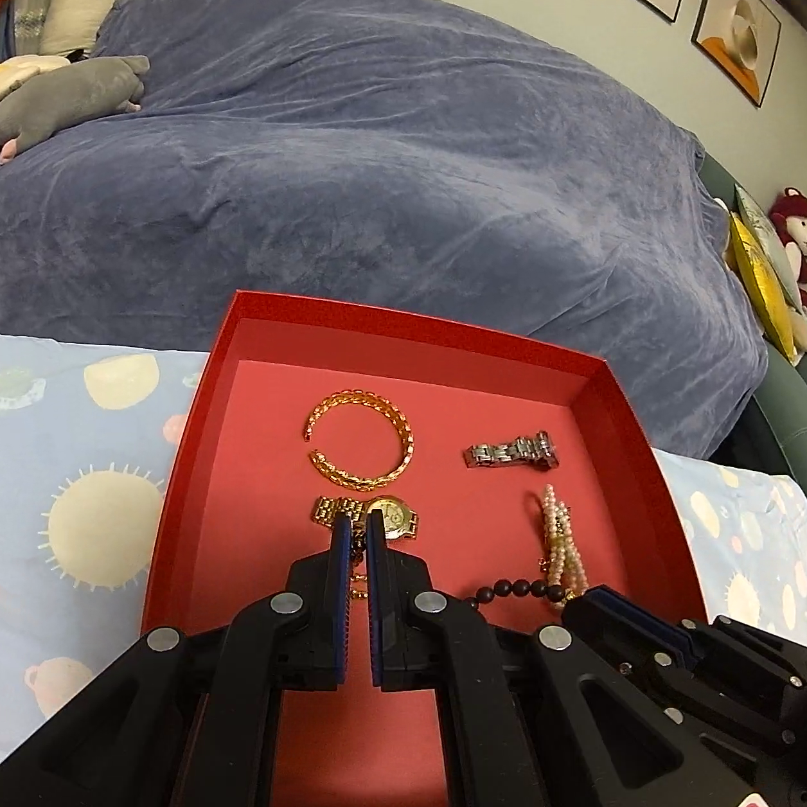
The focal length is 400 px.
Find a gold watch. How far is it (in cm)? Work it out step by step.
Location: (399, 518)
Opposite edges: (316, 501), (417, 523)
Apparent span = √((417 - 316)² + (523 - 501)²) = 103 px
Physical span ≈ 4.7 cm
Depth = focal length × physical span / apparent span = 400 × 4.7 / 103 = 18.3 cm
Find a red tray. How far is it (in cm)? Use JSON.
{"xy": [357, 753], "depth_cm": 11.7}
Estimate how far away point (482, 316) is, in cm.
61.8
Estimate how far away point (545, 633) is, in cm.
6.5
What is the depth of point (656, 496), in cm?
17.8
